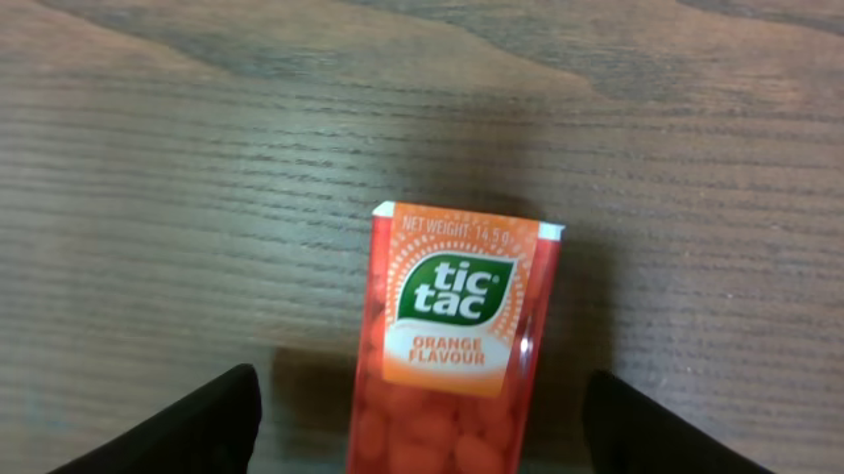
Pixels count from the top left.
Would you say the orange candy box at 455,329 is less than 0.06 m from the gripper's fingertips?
Yes.
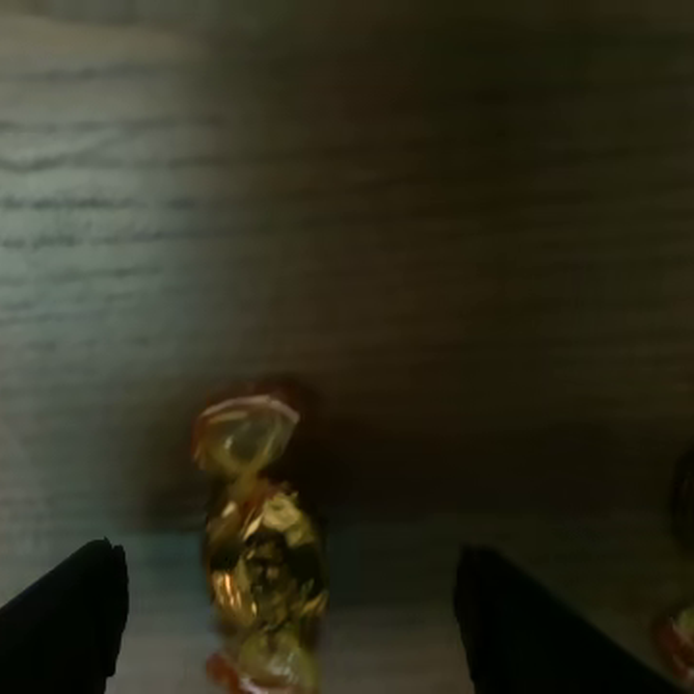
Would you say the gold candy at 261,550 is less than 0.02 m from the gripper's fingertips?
Yes.
